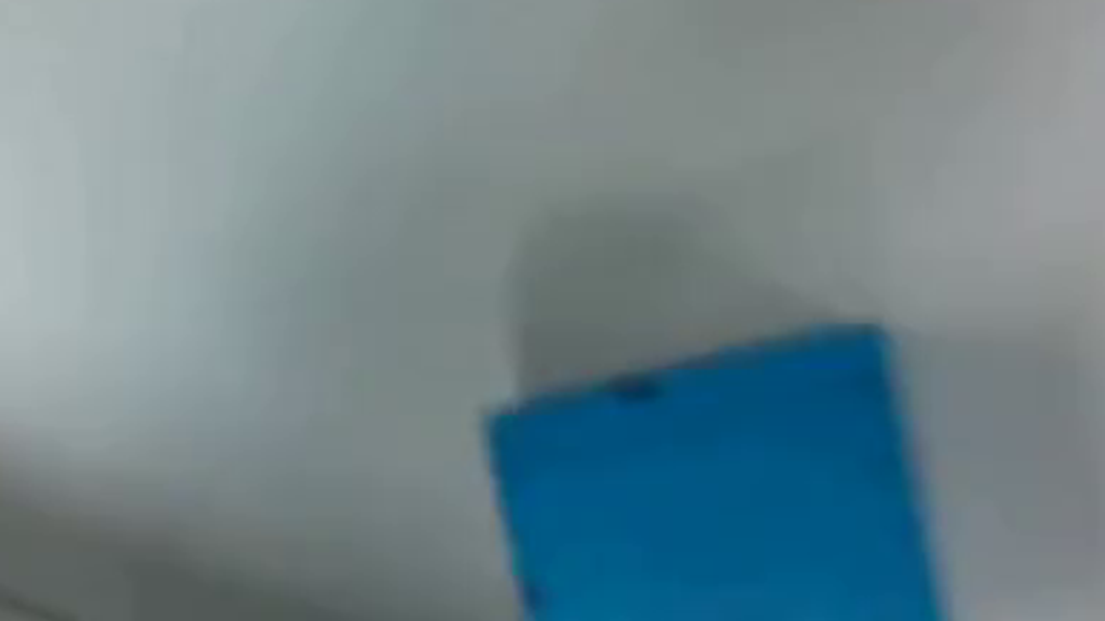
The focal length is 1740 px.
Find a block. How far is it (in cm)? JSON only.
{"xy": [728, 550], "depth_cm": 21.2}
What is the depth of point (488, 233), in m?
0.269
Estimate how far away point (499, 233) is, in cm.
26.8
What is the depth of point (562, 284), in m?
0.267
